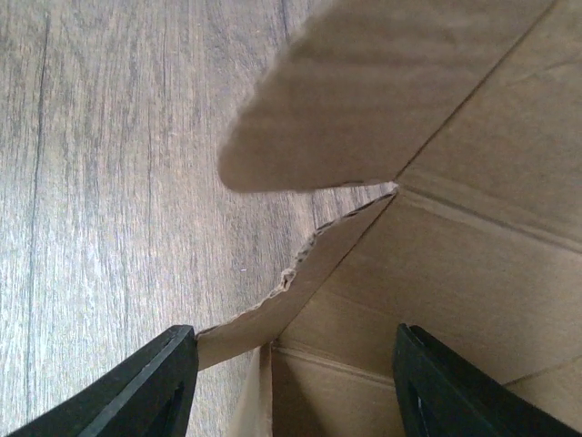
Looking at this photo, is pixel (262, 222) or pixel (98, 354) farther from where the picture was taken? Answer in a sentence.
Out of pixel (262, 222) and pixel (98, 354), the one further from the camera is pixel (262, 222).
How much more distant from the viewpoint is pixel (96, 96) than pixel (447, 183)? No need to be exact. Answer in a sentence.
The offset in depth of pixel (96, 96) relative to pixel (447, 183) is 117 mm.
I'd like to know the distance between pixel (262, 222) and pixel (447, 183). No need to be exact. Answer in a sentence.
As the crow flies, pixel (262, 222) to pixel (447, 183) is 128 mm.
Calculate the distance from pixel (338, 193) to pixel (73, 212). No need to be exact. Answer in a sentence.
Measured in 3D, the distance from pixel (338, 193) to pixel (73, 212) is 138 mm.
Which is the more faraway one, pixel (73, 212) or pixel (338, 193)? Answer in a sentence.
Between pixel (338, 193) and pixel (73, 212), the one that lies farther from the camera is pixel (338, 193).
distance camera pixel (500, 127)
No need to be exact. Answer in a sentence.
Pixel (500, 127) is at a depth of 63 mm.
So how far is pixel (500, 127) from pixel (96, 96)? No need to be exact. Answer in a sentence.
The distance of pixel (500, 127) from pixel (96, 96) is about 195 mm.
